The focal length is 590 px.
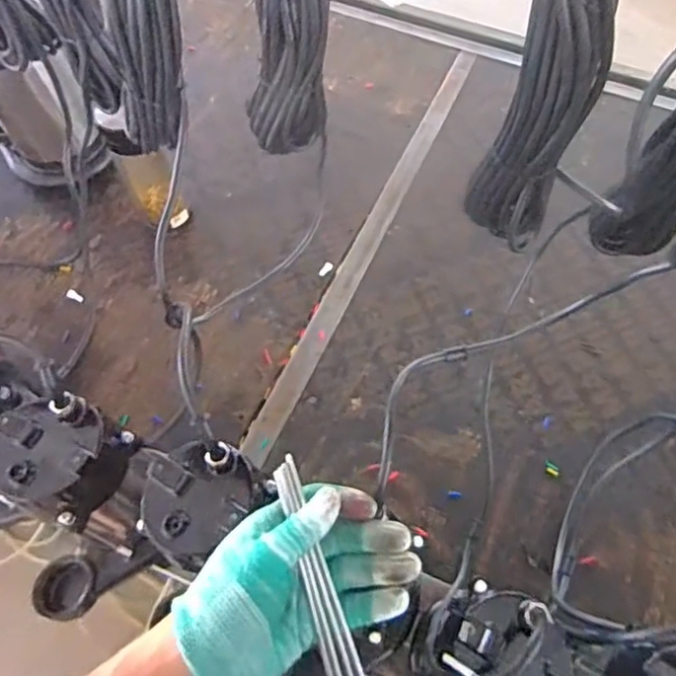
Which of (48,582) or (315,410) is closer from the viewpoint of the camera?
(48,582)

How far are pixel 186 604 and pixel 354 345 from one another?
44.9cm

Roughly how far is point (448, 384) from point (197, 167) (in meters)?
0.54

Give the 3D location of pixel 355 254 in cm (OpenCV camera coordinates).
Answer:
(2.9, -12.7, 86.7)

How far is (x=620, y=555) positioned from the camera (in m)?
0.68

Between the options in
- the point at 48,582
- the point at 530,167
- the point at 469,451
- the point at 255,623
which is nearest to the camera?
the point at 255,623

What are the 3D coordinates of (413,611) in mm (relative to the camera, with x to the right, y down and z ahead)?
(81, 276, 645)

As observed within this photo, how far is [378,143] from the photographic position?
3.206 feet

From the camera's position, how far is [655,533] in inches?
26.88

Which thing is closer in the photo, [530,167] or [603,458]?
[530,167]

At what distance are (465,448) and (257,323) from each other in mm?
322

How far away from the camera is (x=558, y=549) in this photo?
2.181ft

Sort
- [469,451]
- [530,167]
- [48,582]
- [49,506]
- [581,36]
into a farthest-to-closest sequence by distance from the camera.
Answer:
1. [469,451]
2. [48,582]
3. [49,506]
4. [530,167]
5. [581,36]

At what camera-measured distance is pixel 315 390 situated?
0.78 m

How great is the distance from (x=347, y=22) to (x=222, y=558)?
1.04m

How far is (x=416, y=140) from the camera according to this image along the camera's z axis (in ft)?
3.20

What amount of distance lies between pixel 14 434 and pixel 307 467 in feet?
1.03

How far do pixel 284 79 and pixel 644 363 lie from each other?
59.2cm

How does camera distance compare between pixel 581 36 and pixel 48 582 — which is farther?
pixel 48 582

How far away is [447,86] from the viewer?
40.54 inches

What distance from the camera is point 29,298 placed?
0.85 metres

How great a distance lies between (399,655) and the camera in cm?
63.2

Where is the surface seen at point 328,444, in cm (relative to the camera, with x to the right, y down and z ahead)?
(-0.8, 12.4, 74.1)
